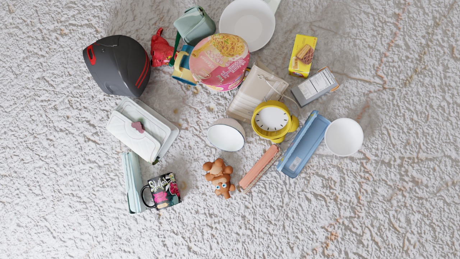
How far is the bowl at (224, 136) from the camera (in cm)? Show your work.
Opposite edges: (207, 134), (245, 134)
Actual span ≈ 11.7 cm
Span in pixels = 245 - 207 = 38 px
Focal length ≈ 330 px
Distance from the camera = focal length × actual span / span in pixels = 330 × 11.7 / 38 = 101.6 cm
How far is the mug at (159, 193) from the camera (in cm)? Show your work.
Opposite edges: (140, 198), (177, 186)
Actual span ≈ 12.0 cm
Span in pixels = √((177 - 140)² + (198 - 186)²) = 39 px
Distance from the camera = focal length × actual span / span in pixels = 330 × 12.0 / 39 = 101.5 cm
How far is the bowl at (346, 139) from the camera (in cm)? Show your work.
Opposite edges: (324, 137), (363, 137)
Actual span ≈ 11.5 cm
Span in pixels = 363 - 324 = 39 px
Distance from the camera = focal length × actual span / span in pixels = 330 × 11.5 / 39 = 97.3 cm
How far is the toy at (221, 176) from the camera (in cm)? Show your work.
Opposite edges: (206, 162), (229, 197)
Actual span ≈ 13.1 cm
Span in pixels = √((229 - 206)² + (197 - 162)²) = 42 px
Distance from the camera = focal length × actual span / span in pixels = 330 × 13.1 / 42 = 102.9 cm
